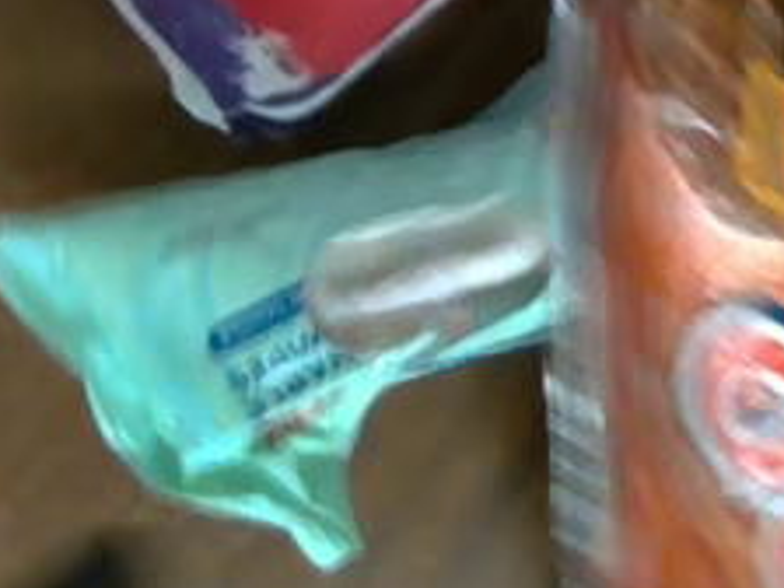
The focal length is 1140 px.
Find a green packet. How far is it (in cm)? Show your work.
Location: (243, 299)
Endpoints: (96, 412), (552, 287)
Size in pixels = √((552 - 96)² + (412 - 287)²) = 473 px
Actual size ≈ 7.9 cm
Distance from the camera = focal length · actual size / size in pixels = 1140 · 7.9 / 473 = 19.0 cm
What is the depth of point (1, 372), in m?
0.218
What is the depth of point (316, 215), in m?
0.191
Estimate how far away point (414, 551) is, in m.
0.226
